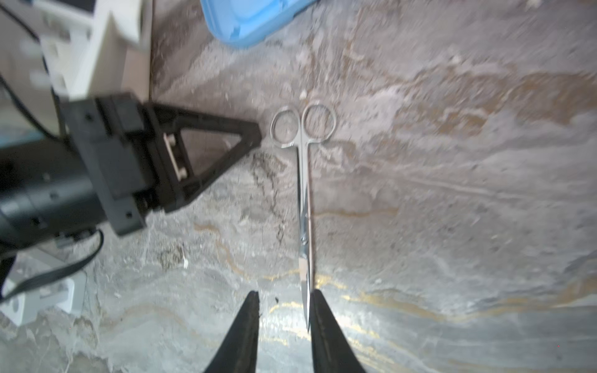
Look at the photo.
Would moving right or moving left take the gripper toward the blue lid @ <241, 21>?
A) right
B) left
B) left
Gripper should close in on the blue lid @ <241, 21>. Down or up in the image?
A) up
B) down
A) up
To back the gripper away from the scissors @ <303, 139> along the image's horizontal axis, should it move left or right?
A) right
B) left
B) left
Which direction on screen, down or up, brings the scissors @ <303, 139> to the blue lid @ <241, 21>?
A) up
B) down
A) up
